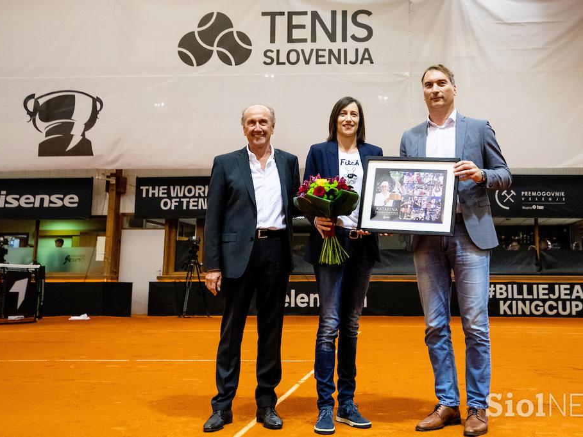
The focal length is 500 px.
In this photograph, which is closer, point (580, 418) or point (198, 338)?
point (580, 418)

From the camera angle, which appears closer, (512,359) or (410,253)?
(512,359)

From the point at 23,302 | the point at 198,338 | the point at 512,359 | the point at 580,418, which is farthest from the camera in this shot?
the point at 23,302

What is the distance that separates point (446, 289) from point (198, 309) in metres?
7.42

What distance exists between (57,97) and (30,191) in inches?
127

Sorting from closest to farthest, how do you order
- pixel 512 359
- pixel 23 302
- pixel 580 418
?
pixel 580 418 → pixel 512 359 → pixel 23 302

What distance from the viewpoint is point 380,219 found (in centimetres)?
222

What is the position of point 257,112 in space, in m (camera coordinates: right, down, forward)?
(-0.16, -0.50, 2.36)

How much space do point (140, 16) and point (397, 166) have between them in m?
6.47

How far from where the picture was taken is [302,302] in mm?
8826

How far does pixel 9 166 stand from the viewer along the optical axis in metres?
7.64

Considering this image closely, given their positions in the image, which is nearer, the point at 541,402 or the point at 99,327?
the point at 541,402

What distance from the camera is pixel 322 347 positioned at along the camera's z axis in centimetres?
225

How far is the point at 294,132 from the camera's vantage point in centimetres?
711

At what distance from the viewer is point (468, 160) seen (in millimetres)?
2226

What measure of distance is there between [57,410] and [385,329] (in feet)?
15.4

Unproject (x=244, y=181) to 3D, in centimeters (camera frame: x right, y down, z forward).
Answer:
(-22, -18, 236)

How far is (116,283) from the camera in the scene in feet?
31.0

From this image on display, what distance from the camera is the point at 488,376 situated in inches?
83.8

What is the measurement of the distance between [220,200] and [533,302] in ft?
25.2

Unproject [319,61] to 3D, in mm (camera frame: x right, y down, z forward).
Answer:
(402, -2237, 7146)

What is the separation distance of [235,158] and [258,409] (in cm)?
117

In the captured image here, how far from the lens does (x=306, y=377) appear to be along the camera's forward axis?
325cm
